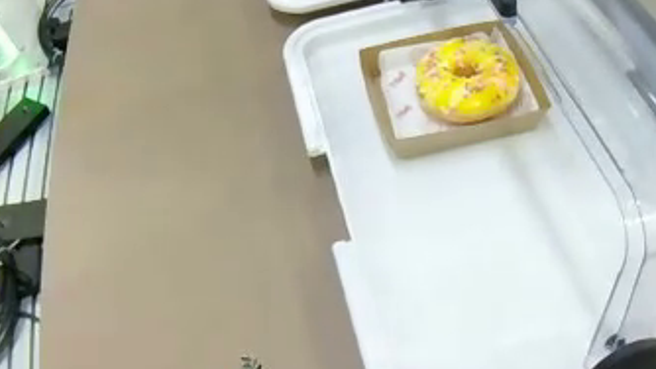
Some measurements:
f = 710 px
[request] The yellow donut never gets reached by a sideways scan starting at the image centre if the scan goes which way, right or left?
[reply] left
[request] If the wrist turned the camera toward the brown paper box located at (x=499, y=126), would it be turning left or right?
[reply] right
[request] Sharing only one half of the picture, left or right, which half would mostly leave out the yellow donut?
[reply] left
